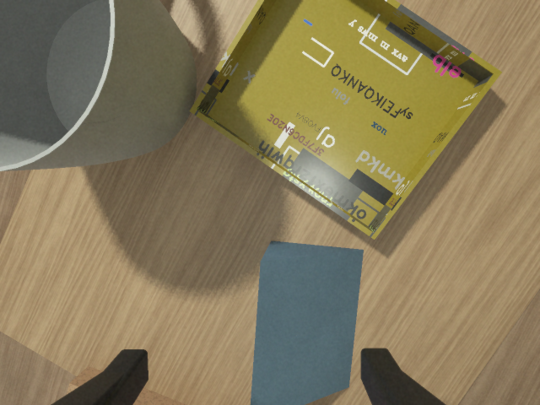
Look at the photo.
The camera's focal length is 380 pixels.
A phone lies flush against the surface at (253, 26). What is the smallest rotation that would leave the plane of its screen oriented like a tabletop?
about 89°
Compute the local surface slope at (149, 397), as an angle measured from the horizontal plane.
about 90°
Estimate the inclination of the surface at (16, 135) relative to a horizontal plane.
about 87°
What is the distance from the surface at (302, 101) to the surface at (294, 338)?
about 5 inches
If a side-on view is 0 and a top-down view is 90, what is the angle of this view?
about 80°
